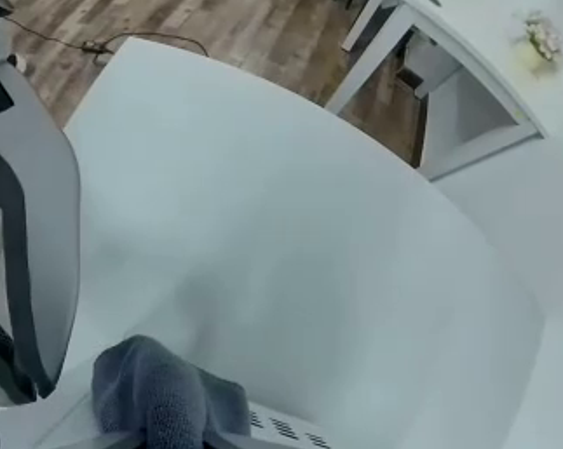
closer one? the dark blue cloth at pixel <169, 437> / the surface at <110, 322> the dark blue cloth at pixel <169, 437>
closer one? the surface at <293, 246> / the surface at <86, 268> the surface at <86, 268>
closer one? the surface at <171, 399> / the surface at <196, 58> the surface at <171, 399>
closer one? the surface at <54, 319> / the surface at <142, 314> the surface at <54, 319>
